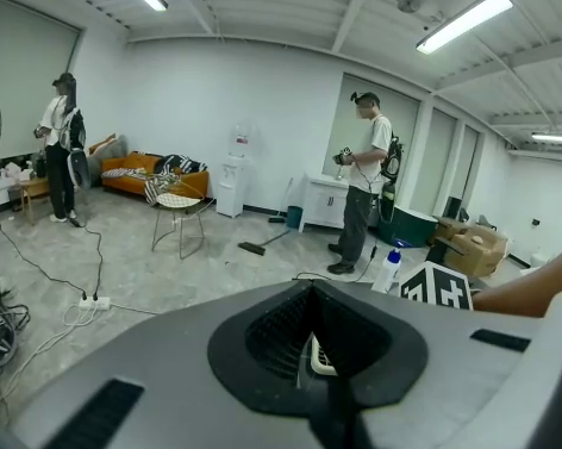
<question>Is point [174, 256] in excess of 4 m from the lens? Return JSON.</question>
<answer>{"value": false}</answer>
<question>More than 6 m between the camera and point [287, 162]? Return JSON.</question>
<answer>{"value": false}</answer>
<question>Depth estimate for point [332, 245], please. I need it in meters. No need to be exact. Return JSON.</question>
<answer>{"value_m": 2.2}</answer>
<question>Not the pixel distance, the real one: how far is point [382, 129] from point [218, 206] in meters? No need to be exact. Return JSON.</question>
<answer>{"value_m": 2.4}</answer>
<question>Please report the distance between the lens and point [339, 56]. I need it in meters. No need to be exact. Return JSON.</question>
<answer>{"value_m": 1.9}</answer>
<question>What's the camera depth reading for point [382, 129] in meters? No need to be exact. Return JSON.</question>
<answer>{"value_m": 1.3}</answer>
